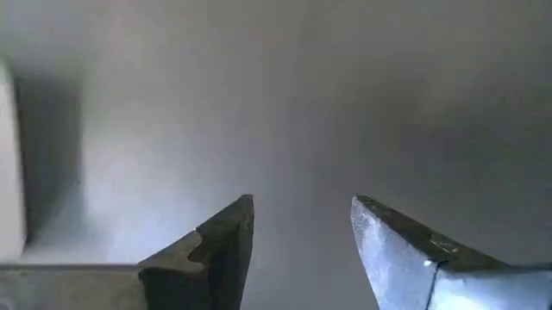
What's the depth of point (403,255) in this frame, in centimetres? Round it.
7
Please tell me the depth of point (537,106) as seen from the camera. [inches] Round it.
5
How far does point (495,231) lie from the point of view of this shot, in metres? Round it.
0.13
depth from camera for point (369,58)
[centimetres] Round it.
14
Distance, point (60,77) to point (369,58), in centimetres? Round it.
22
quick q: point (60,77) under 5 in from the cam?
No
